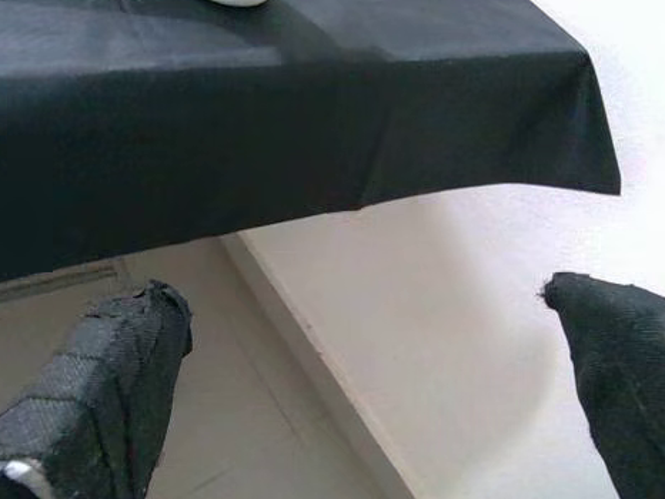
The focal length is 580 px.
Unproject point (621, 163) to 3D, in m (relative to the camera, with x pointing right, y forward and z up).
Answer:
(0.261, 0.520, 0.078)

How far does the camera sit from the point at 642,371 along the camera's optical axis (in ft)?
0.25

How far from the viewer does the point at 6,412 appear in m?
0.07

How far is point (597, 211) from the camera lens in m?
0.55

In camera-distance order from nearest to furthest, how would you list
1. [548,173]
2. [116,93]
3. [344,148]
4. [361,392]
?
[116,93]
[344,148]
[548,173]
[361,392]

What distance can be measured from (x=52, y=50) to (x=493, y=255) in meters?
0.52

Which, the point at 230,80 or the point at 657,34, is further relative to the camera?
the point at 657,34

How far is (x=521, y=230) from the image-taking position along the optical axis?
2.035 ft

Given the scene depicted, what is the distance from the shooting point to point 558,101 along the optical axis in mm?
475

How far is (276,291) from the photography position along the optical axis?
1060mm

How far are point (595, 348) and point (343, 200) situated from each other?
33.5 centimetres

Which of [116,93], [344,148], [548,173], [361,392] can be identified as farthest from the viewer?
[361,392]

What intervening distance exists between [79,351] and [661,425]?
0.246 ft

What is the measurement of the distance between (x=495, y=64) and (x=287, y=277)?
26.98 inches

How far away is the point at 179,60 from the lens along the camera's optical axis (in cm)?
29.0

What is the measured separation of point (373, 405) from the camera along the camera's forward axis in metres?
0.94

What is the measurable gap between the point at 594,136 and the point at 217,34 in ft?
1.10

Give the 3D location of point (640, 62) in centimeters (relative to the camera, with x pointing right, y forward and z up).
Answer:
(26.0, 48.7, 15.9)

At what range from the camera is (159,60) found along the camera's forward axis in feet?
0.94

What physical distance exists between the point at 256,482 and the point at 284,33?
75.4cm

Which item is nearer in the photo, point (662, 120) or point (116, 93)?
point (116, 93)

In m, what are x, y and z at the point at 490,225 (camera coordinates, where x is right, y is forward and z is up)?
(0.177, 0.652, 0.026)

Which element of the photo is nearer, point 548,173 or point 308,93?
point 308,93
